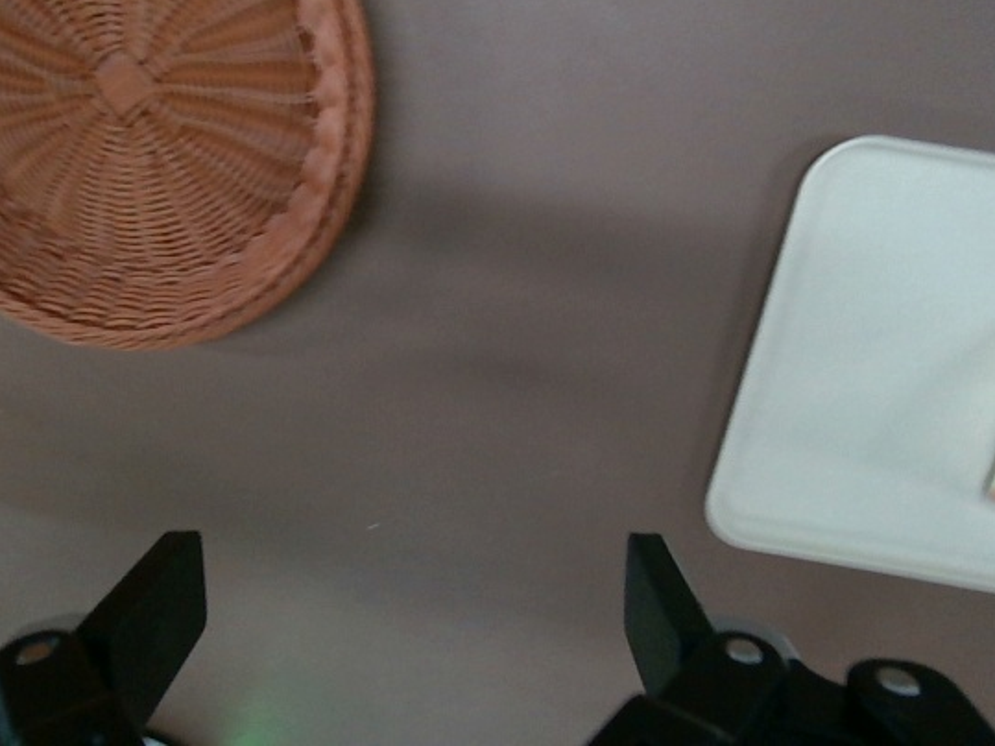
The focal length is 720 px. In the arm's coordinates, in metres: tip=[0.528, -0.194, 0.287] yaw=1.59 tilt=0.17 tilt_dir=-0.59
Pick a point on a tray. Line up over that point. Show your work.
Tray: pixel (894, 379)
Going straight down, the gripper lands at: (495, 260)
Offset right in the image ≈ 0.243 m
Offset up in the image ≈ -0.071 m
Image right, in the arm's axes = (cos(yaw), sin(yaw)) = (cos(1.59), sin(1.59)) = (-0.019, 1.000)
Image up, in the arm's axes = (-sin(yaw), cos(yaw)) = (-1.000, -0.019)
Move = offset right × image right + offset up × image up = 0.243 × (-0.019, 1.000) + (-0.071) × (-1.000, -0.019) = (0.066, 0.244) m
Target = tip + move = (0.528, -0.194) + (0.066, 0.244) = (0.594, 0.050) m
Distance to move = √(0.066² + 0.244²) = 0.253 m
Already lined up (within 0.02 m)? 0.253 ≥ 0.02, so no
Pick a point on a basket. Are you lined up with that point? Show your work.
Basket: pixel (120, 102)
Going straight down, the gripper lands at: (495, 260)
Offset right in the image ≈ -0.212 m
Offset up in the image ≈ 0.094 m
Image right, in the arm's axes = (cos(yaw), sin(yaw)) = (cos(1.59), sin(1.59)) = (-0.019, 1.000)
Image up, in the arm's axes = (-sin(yaw), cos(yaw)) = (-1.000, -0.019)
Move = offset right × image right + offset up × image up = -0.212 × (-0.019, 1.000) + 0.094 × (-1.000, -0.019) = (-0.090, -0.214) m
Target = tip + move = (0.528, -0.194) + (-0.090, -0.214) = (0.438, -0.408) m
Distance to move = √((-0.090)² + (-0.214)²) = 0.232 m
Lined up (within 0.02 m)? 0.232 ≥ 0.02, so no
